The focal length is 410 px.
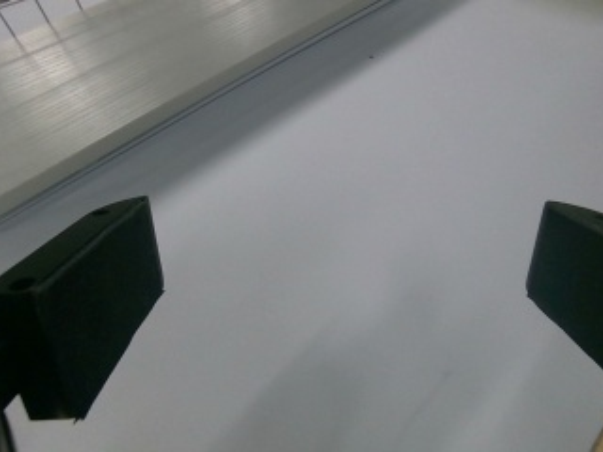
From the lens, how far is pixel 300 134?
0.227 m

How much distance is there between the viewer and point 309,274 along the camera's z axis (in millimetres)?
172

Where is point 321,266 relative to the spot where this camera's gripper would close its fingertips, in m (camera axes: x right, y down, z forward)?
(-0.005, 0.015, 0.063)

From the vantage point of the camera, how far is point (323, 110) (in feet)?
0.785

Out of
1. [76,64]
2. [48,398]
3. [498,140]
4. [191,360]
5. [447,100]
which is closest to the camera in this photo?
[48,398]

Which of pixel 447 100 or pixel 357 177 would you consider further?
pixel 447 100

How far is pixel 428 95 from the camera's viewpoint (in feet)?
0.790

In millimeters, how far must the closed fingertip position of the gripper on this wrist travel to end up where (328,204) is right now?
85

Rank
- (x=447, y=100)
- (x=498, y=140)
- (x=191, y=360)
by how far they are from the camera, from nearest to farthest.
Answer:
(x=191, y=360)
(x=498, y=140)
(x=447, y=100)

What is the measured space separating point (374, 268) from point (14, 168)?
0.181 m

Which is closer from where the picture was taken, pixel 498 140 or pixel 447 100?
pixel 498 140

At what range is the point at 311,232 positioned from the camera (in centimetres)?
18.6

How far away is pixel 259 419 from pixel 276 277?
5.6 cm

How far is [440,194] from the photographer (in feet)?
0.635

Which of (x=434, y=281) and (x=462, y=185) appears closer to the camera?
(x=434, y=281)

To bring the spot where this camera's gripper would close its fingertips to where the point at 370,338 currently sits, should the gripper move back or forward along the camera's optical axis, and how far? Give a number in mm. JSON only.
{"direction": "forward", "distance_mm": 42}

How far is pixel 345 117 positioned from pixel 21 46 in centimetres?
22.8

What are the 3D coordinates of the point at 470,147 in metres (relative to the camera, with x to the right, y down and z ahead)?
(0.089, -0.041, 0.212)

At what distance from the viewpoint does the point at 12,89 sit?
250 mm

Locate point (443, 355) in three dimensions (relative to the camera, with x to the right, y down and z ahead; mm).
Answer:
(52, 47, 147)

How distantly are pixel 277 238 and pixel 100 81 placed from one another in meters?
0.155

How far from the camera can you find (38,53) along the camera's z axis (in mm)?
274

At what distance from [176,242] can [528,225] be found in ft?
0.523

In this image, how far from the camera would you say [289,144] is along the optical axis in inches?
8.79

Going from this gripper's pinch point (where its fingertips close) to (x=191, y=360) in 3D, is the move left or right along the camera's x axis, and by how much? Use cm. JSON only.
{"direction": "left", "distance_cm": 5.5}

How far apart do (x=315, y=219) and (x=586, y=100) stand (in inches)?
7.00

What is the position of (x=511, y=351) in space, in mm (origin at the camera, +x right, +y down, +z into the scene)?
(77, 46, 146)
